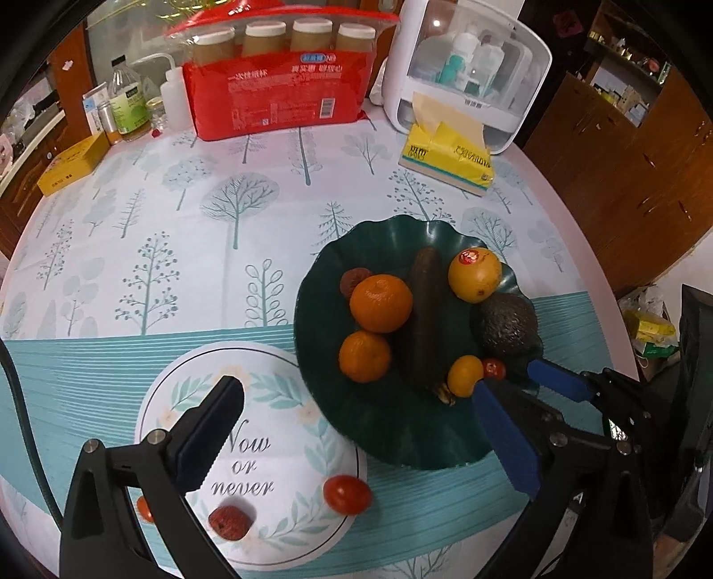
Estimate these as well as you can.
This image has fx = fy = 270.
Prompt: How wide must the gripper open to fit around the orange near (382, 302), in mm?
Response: 44 millimetres

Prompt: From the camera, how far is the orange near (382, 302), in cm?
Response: 19.2 centimetres

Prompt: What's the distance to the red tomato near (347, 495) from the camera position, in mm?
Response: 155 millimetres

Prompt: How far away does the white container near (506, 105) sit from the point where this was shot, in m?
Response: 0.329 metres

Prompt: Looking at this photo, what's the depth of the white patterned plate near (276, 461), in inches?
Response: 7.1 inches

